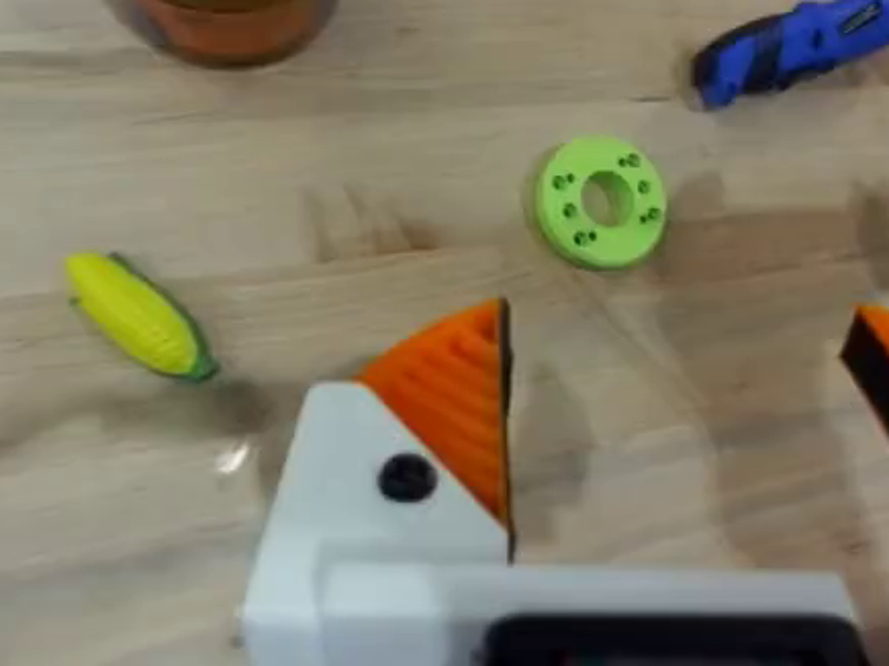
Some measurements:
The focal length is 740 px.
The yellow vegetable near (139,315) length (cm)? 9.5 cm
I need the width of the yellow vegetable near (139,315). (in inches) 1.4 in
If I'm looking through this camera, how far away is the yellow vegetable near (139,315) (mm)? 380 mm
